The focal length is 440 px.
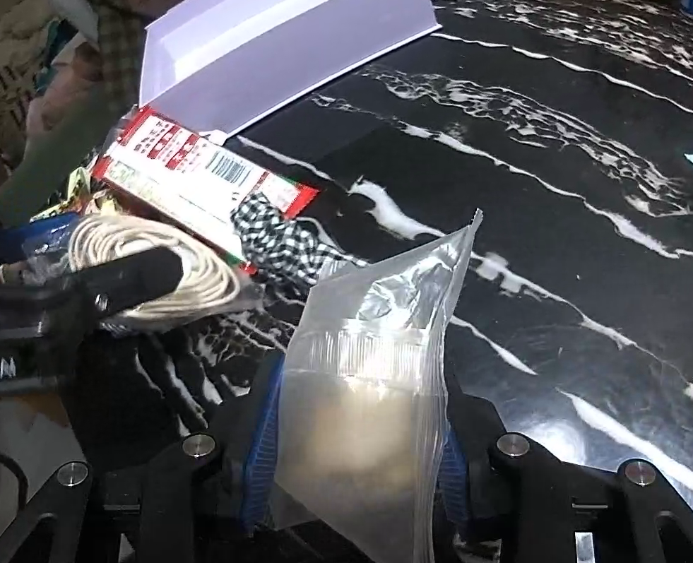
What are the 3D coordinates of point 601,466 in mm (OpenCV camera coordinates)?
(88, 67, 123)

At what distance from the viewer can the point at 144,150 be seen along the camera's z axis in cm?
24.2

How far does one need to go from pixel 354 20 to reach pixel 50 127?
114.0 centimetres

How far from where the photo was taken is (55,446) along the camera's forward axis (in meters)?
1.15

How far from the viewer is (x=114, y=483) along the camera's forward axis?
0.223 feet

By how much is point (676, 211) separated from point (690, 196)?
0.55 inches

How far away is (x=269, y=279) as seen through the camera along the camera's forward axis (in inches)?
8.51

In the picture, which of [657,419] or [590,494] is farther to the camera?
[657,419]

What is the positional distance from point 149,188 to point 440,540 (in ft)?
0.76

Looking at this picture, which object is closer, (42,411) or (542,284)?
(542,284)

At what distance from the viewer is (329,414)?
10.6 cm

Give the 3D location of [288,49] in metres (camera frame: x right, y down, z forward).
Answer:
(-0.040, -0.155, 0.261)

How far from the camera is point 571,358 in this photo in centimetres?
14.7

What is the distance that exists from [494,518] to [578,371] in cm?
10.1

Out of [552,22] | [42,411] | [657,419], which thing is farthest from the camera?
[42,411]

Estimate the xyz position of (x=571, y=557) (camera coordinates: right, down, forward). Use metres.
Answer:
(0.031, 0.040, 0.047)

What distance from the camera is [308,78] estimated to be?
11.14 inches

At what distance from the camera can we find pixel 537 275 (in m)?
0.17

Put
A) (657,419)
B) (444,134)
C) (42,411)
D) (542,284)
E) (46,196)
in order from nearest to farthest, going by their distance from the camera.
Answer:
(657,419) → (542,284) → (444,134) → (46,196) → (42,411)

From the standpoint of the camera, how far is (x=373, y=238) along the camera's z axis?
0.678 feet

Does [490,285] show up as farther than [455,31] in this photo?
No

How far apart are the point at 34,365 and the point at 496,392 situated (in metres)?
0.15

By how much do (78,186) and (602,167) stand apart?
1.132 ft
